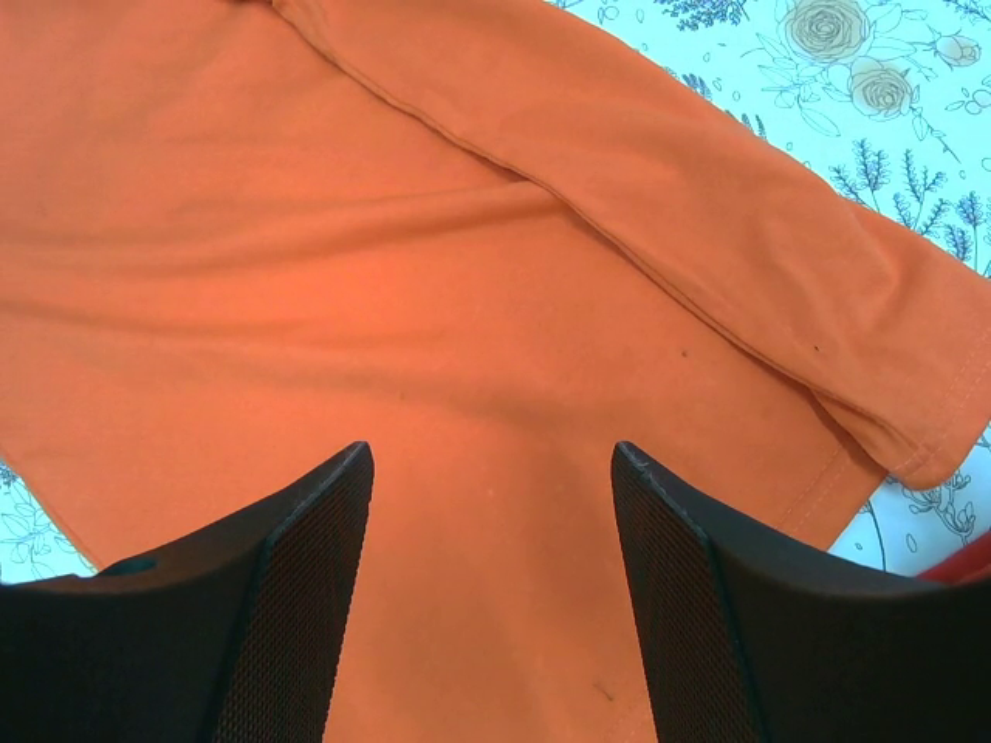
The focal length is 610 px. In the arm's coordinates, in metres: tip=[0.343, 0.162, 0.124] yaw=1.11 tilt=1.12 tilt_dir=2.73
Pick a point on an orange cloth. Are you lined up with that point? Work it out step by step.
Orange cloth: at (267, 270)
Where the gripper would land if lowered vertically: (520, 486)
Offset right in the image ≈ -0.118 m
Offset up in the image ≈ 0.101 m
Image right, in the arm's axes = (cos(yaw), sin(yaw)) = (cos(1.11), sin(1.11)) = (0.445, 0.896)
Image up, in the arm's axes = (-sin(yaw), cos(yaw)) = (-0.896, 0.445)
Move = offset right × image right + offset up × image up = -0.118 × (0.445, 0.896) + 0.101 × (-0.896, 0.445) = (-0.143, -0.061) m
New position = tip + move = (0.343, 0.162) + (-0.143, -0.061) = (0.200, 0.101) m
Distance to move = √((-0.143)² + (-0.061)²) = 0.155 m
Lined up (within 0.02 m)? 0.155 ≥ 0.02, so no
